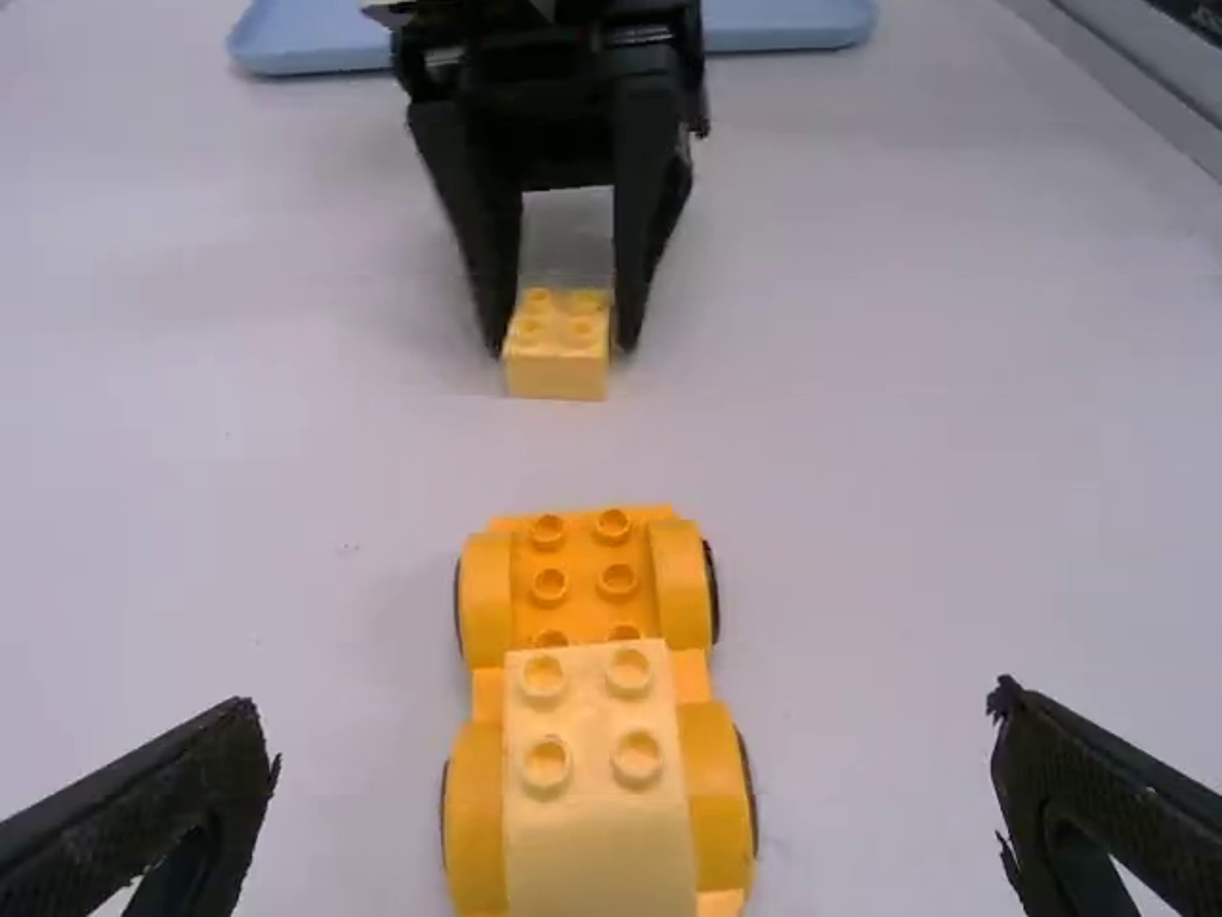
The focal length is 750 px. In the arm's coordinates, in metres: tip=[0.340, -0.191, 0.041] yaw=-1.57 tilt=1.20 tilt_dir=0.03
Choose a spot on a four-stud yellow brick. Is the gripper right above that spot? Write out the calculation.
Four-stud yellow brick: at (556, 369)
Where the gripper would land: (650, 834)
Offset right in the image ≈ -0.028 m
Offset up in the image ≈ 0.146 m
Image right, in the arm's axes = (cos(yaw), sin(yaw)) = (cos(-1.57), sin(-1.57)) = (0.001, -1.000)
Image up, in the arm's axes = (-sin(yaw), cos(yaw)) = (1.000, 0.001)
Move = offset right × image right + offset up × image up = -0.028 × (0.001, -1.000) + 0.146 × (1.000, 0.001) = (0.146, 0.028) m
New position = tip + move = (0.340, -0.191) + (0.146, 0.028) = (0.486, -0.163) m
Length of the move = √(0.146² + 0.028²) = 0.149 m
Lined up (within 0.02 m)? 0.149 ≥ 0.02, so no
